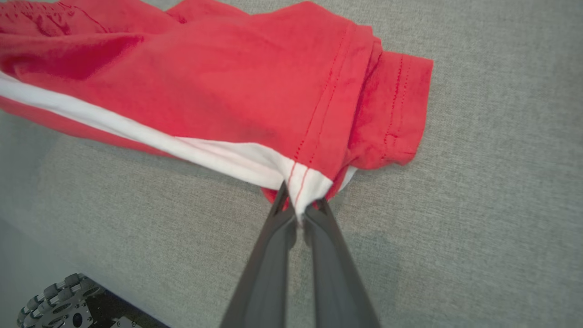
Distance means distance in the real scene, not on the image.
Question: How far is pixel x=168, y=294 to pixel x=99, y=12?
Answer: Estimated: 8.6 inches.

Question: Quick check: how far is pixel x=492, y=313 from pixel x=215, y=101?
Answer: Around 7.4 inches, point to point.

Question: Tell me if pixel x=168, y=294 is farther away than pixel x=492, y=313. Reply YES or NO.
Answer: YES

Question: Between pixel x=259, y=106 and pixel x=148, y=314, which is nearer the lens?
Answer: Pretty sure it's pixel x=259, y=106.

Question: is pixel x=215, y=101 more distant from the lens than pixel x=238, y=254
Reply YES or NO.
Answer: NO

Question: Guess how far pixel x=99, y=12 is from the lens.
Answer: Approximately 6.3 inches.

